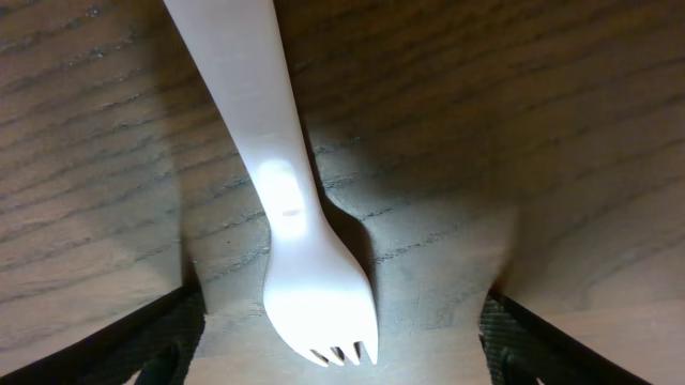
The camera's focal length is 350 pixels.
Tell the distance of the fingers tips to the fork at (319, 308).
1.1cm.
